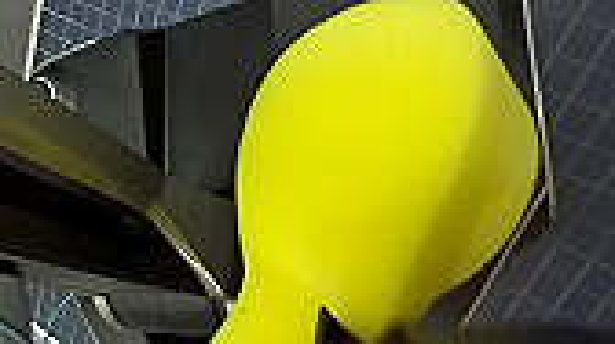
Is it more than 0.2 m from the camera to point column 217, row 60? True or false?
True
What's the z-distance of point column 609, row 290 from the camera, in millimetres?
516 mm
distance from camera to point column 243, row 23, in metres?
0.412 m
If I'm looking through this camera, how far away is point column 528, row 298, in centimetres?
55.3 cm
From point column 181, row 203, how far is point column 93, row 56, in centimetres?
34.8 cm
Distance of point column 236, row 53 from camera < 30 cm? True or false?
False
